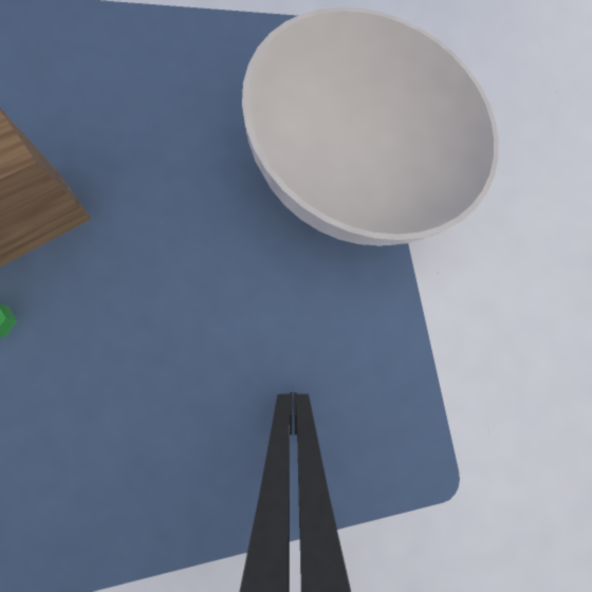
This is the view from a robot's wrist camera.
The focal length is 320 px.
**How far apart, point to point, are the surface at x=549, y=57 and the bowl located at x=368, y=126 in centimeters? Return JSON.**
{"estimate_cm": 20.3}

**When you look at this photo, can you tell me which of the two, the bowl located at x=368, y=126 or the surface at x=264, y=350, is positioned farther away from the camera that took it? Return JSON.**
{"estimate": "bowl located at x=368, y=126"}

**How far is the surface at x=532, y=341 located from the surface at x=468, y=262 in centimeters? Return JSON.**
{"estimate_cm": 6.7}

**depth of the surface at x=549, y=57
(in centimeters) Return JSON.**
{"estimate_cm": 28.3}

